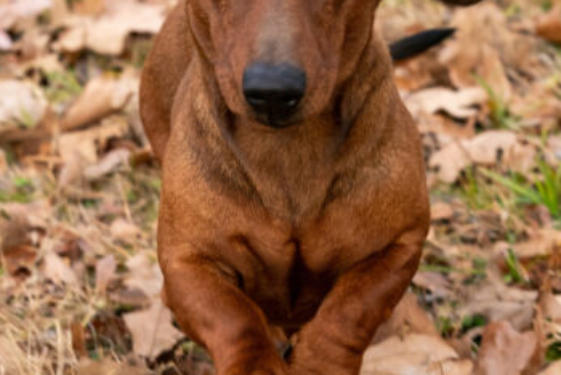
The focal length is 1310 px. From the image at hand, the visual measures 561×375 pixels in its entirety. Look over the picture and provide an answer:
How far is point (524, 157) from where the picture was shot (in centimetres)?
385

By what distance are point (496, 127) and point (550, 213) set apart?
0.56 metres

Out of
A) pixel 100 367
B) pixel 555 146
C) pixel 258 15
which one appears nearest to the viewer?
pixel 258 15

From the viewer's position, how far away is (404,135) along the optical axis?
2882 mm

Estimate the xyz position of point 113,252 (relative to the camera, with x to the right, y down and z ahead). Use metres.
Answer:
(-0.46, 0.18, 3.62)

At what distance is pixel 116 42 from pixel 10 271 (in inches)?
50.4

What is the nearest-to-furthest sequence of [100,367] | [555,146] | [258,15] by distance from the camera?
[258,15] < [100,367] < [555,146]

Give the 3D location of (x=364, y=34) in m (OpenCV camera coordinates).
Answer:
(0.17, -0.32, 2.70)

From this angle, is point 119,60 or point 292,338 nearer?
point 292,338

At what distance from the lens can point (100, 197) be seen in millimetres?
3918

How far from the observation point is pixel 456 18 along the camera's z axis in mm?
4530

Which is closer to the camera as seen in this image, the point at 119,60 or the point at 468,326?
the point at 468,326

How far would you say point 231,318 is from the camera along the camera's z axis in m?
2.63

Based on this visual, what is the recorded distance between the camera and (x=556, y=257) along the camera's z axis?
3389mm

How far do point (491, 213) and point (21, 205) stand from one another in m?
1.34

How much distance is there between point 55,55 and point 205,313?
6.95 ft

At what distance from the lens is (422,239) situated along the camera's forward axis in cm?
286

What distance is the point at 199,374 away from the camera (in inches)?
122

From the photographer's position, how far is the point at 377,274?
2.74 m

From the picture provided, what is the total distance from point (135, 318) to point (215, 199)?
58cm

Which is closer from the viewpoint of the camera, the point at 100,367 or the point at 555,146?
the point at 100,367

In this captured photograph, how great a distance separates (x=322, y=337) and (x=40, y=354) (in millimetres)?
827

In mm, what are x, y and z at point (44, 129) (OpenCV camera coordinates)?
(-747, -185, 4148)
